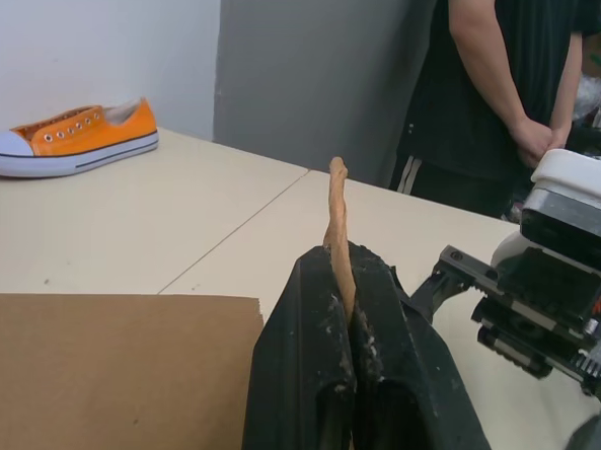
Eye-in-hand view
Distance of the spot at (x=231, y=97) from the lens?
94.6 centimetres

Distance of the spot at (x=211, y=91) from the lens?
92.3 centimetres

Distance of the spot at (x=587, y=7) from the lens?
86.4 centimetres

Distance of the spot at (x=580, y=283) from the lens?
15.6 centimetres

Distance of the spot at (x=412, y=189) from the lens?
98.3 centimetres

